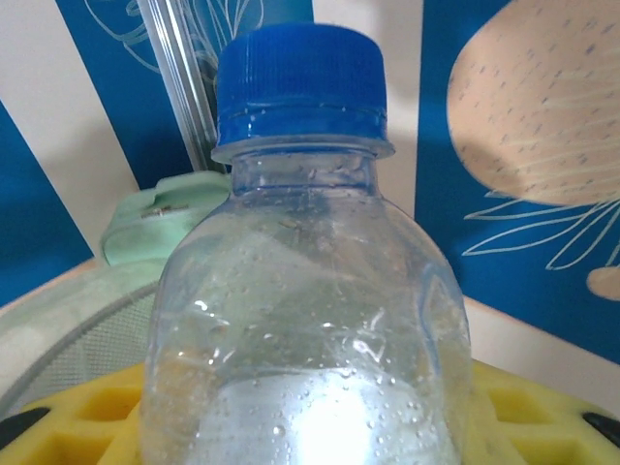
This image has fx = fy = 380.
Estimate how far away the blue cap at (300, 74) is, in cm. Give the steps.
Physical size ≈ 2.3 cm
Opposite edges: (299, 24), (302, 134)
Size in pixels = √((302 − 299)² + (134 − 24)²) = 110 px
Distance = focal length × physical size ÷ size in pixels = 380 × 2.3 ÷ 110 = 7.9 cm
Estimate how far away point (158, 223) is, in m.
0.474
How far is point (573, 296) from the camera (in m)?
0.345
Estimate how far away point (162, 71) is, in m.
0.571
